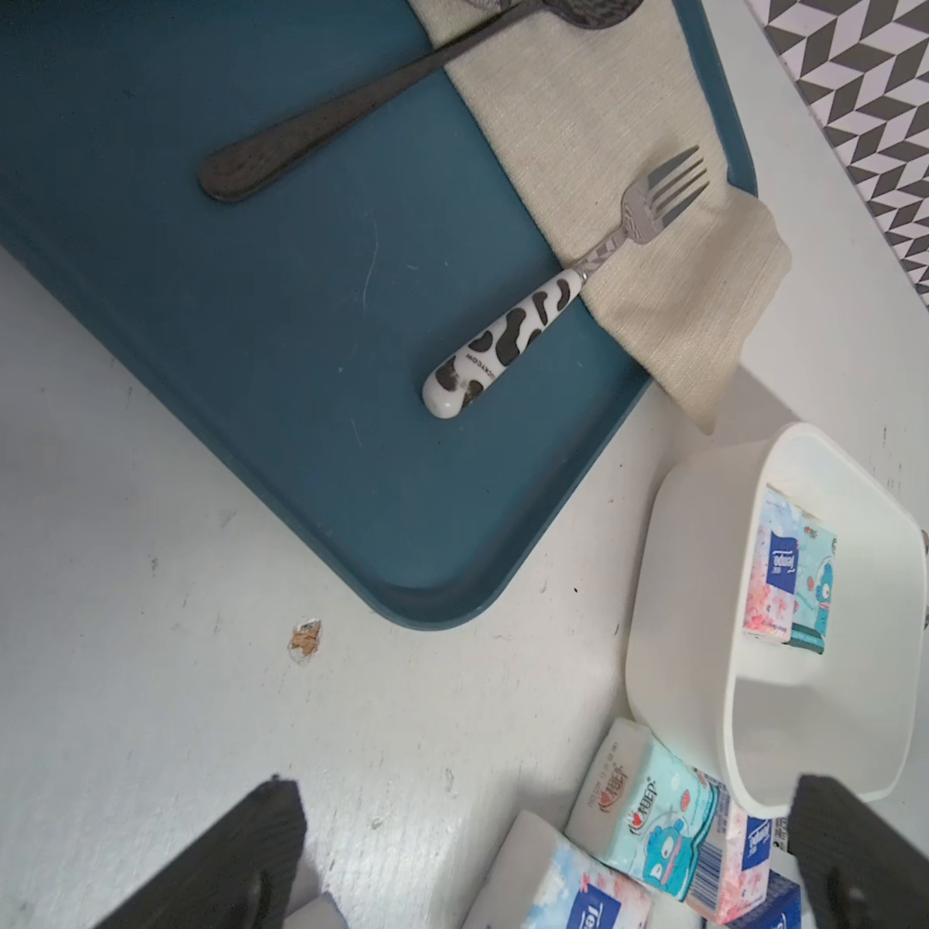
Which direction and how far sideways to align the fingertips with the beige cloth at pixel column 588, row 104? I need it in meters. right 0.033
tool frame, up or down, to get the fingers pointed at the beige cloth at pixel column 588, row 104 up
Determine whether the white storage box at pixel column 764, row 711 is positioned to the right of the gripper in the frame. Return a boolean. True
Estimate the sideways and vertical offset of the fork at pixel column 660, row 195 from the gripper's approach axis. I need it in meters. right 0.070 and up 0.093
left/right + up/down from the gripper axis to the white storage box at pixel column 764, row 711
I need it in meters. right 0.171 and down 0.198
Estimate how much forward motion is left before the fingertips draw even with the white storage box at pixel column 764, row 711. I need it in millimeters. 191
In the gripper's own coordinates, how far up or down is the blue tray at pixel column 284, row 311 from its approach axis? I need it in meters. up 0.062
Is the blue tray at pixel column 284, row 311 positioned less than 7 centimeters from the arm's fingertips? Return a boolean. False
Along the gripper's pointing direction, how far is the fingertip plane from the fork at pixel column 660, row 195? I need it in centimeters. 21.5
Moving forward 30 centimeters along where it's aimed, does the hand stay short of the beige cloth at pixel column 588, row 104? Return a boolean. False
